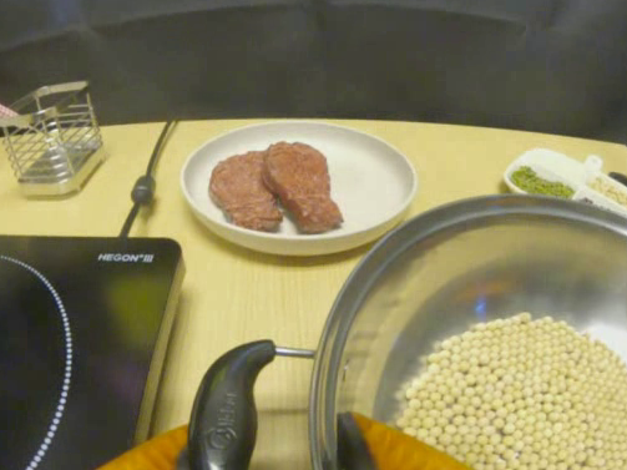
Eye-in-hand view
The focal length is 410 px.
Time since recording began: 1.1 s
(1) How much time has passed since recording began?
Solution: 1.1 seconds
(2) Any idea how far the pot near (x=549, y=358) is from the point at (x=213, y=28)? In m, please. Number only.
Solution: 0.553
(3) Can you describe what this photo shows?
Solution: A light wooden table holds a white plate of meat, a black cooktop and a large metal pan of round, pale beans. A small wire basket stands at the back left, and a white divided dish with green and pale contents is at the right. Orange-tipped gripper fingers show at the bottom edge, and the background is dark.
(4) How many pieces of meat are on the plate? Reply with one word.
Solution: Two
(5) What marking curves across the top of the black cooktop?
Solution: A curved line of small white marks runs across its surface.
